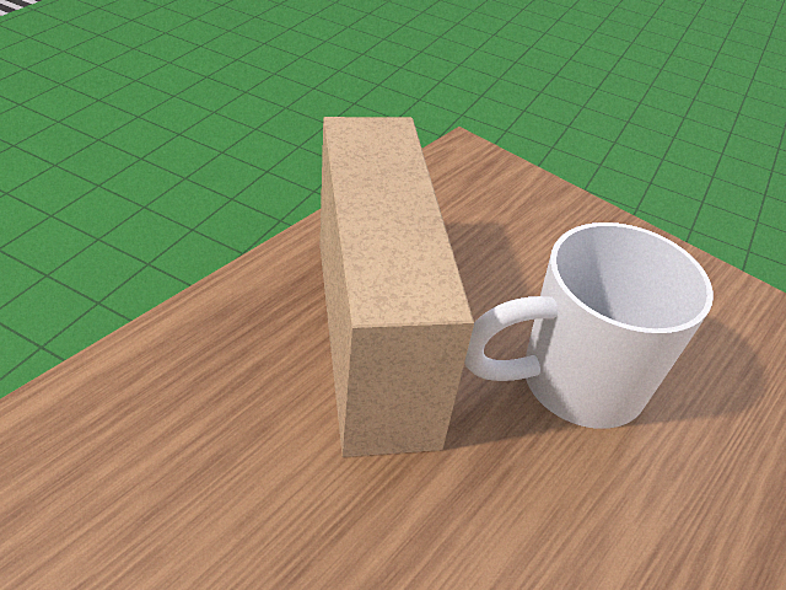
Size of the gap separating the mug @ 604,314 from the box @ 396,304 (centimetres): 0.9 cm
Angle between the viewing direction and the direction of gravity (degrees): 46 degrees
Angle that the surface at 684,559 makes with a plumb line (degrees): 90 degrees
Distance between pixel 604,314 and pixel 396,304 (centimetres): 15.3 cm
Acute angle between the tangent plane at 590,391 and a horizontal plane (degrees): 87 degrees
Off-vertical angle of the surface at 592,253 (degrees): 3 degrees
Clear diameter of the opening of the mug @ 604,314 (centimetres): 6.7 cm
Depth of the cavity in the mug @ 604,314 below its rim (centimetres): 6.5 cm
